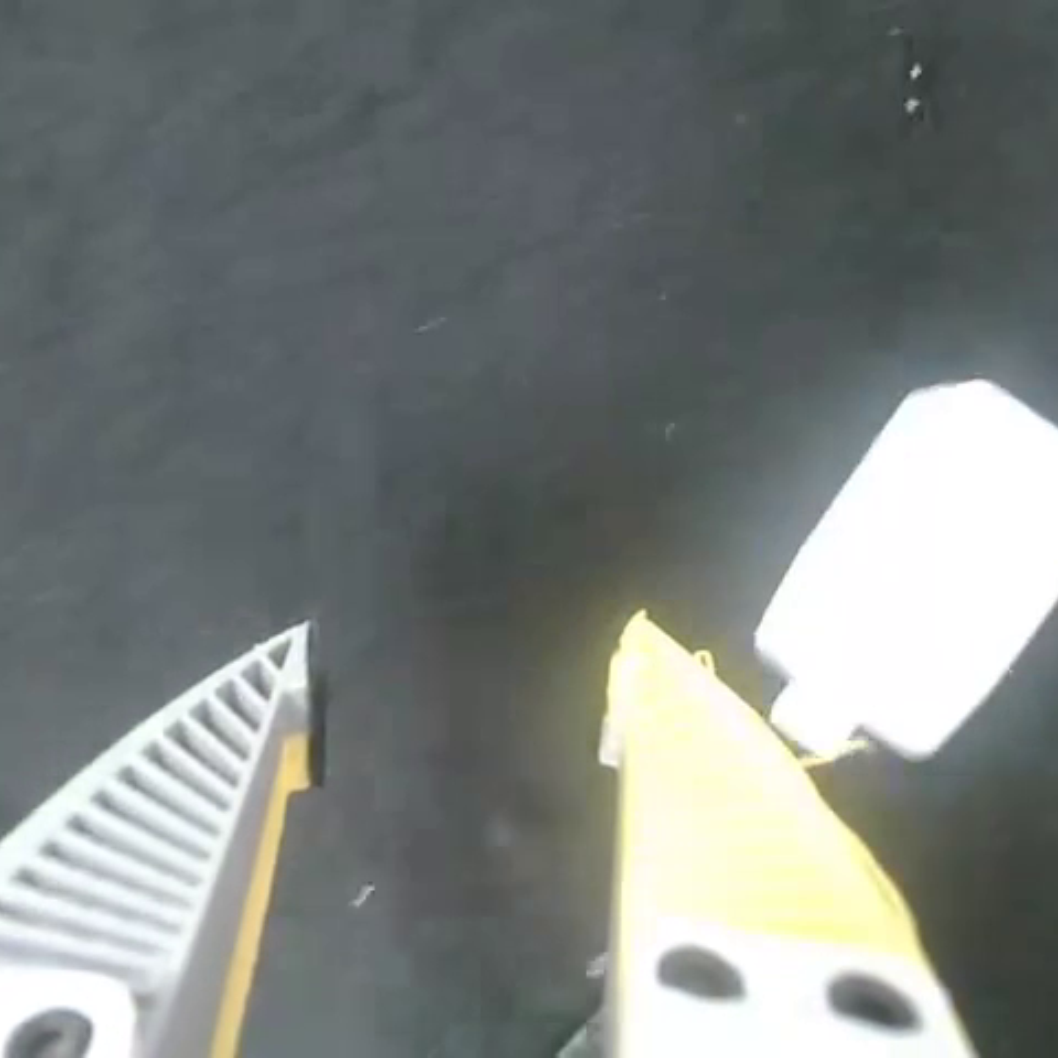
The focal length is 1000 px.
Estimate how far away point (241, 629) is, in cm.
16.3
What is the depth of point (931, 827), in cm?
16.6
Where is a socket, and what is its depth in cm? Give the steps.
Location: (942, 563)
Edge pixels: (804, 750), (1039, 417)
Size in the image = √((1039 - 804)² + (750 - 417)²) = 408 px
True size ≈ 6.3 cm
Distance = focal length · true size / size in the image = 1000 · 6.3 / 408 = 15.4 cm
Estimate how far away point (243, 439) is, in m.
0.164
